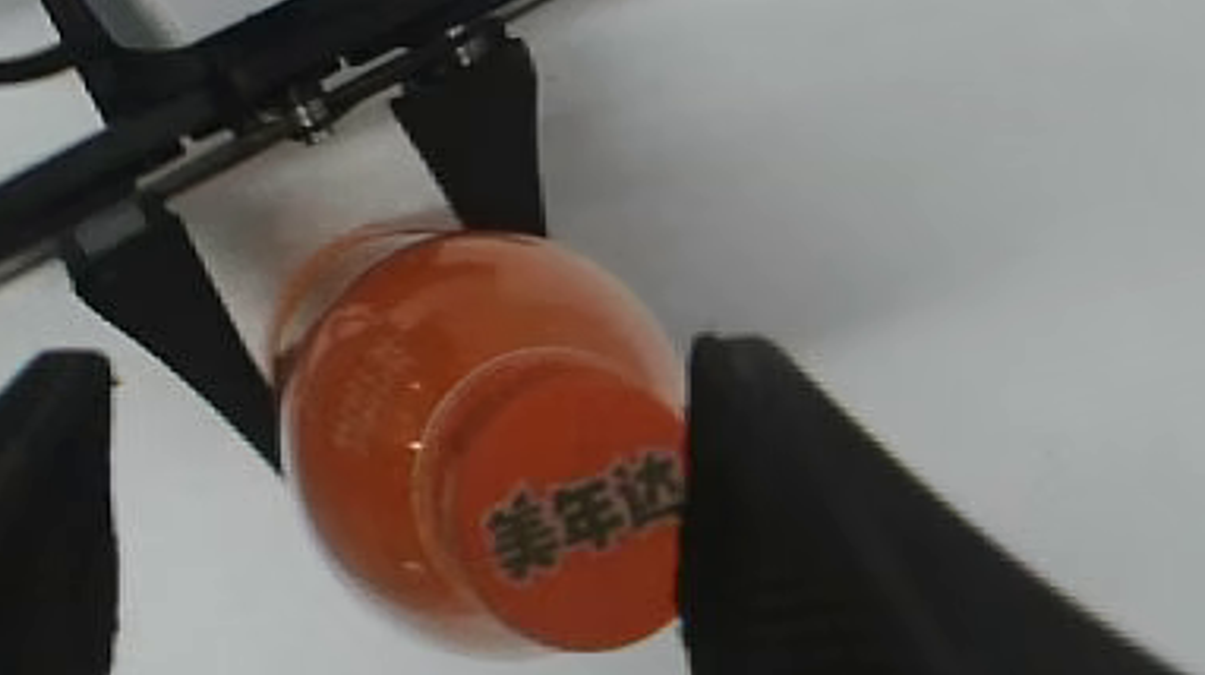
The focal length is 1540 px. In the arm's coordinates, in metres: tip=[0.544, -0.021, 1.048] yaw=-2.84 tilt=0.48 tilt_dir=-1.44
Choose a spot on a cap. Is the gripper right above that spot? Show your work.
Cap: pixel (566, 506)
Spot straight below the gripper: (342, 364)
Gap right in the image ≈ 0.020 m
Gap up in the image ≈ -0.010 m
Image right, in the arm's axes = (cos(yaw), sin(yaw)) = (cos(-2.84), sin(-2.84)) = (-0.955, -0.297)
Image up, in the arm's axes = (-sin(yaw), cos(yaw)) = (0.297, -0.955)
Move = gap right * image right + gap up * image up = 0.020 * (-0.955, -0.297) + (-0.010) * (0.297, -0.955) = (-0.022, 0.004) m
Goal = tip + move = (0.544, -0.021) + (-0.022, 0.004) = (0.522, -0.017) m
Length of the move = sqrt((-0.022)^2 + 0.004^2) = 0.022 m
Lined up (within 0.02 m)? 0.022 >= 0.02, so no
